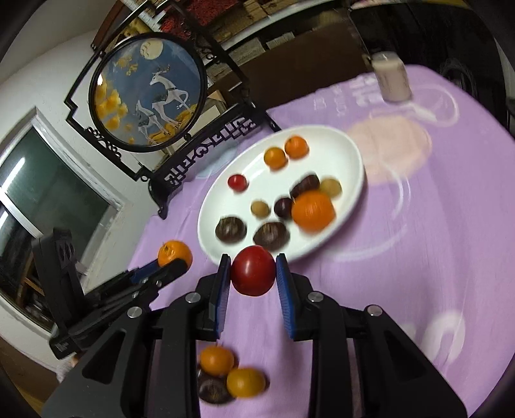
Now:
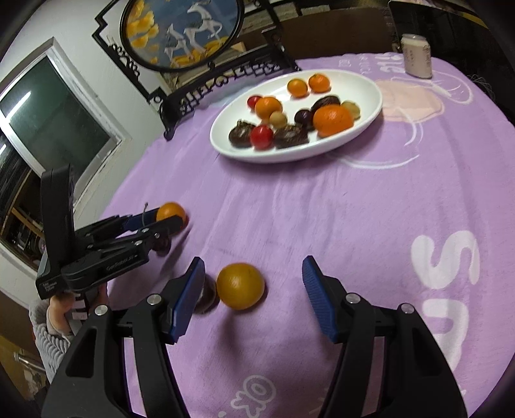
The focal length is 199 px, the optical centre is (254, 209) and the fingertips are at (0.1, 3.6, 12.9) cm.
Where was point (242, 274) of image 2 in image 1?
[244, 377]
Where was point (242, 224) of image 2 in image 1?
[241, 325]
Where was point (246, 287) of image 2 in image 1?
[248, 385]
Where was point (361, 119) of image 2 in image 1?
[343, 197]
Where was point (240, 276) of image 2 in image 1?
[242, 378]
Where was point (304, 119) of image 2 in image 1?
[284, 211]
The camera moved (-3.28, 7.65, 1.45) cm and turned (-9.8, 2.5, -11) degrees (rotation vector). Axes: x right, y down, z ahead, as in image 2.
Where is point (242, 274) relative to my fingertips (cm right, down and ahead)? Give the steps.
Match in image 1: (244, 377)
Lens distortion: too large to triangulate
Depth ≈ 13.6 cm
Right of the camera ≈ -0.9 cm
Down from the camera ≈ 4.6 cm
From the fingertips = (right, down, depth) - fingertips = (-0.9, 4.6, 13.6) - (0.1, 3.6, 12.9) = (-1.0, 1.0, 0.7) cm
Between the fingers? maybe
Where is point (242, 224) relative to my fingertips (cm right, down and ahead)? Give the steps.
Match in image 1: (241, 325)
Lens distortion: too large to triangulate
Depth ≈ 20.1 cm
Right of the camera = (x - centre x) * depth / focal length = (242 - 254) * 20.1 / 199 = -1.2 cm
Down from the camera = (y - centre y) * depth / focal length = (224 - 209) * 20.1 / 199 = 1.5 cm
From the fingertips = (right, down, depth) - fingertips = (-1.2, 1.5, 20.1) - (0.1, 3.6, 12.9) = (-1.3, -2.1, 7.2) cm
Between the fingers? no
